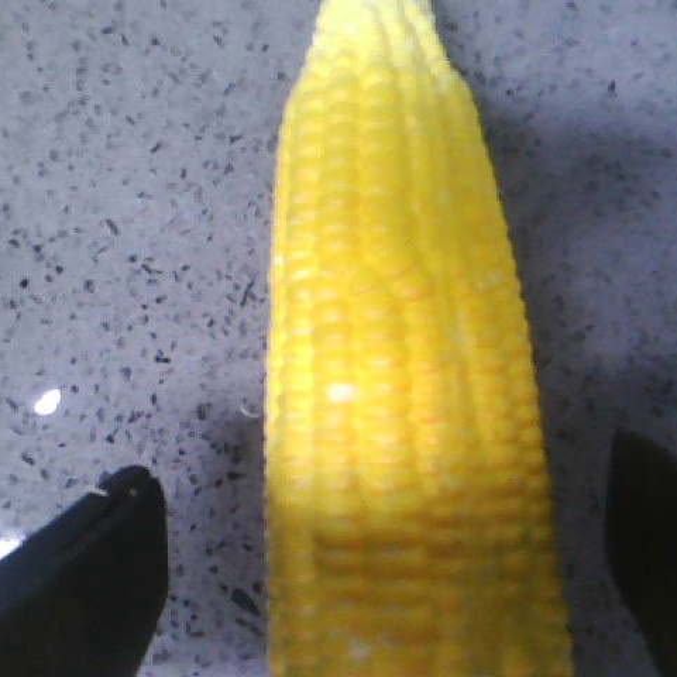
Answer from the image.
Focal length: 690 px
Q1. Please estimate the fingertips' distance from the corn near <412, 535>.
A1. Right now, the corn near <412, 535> is 19 mm from the gripper tips.

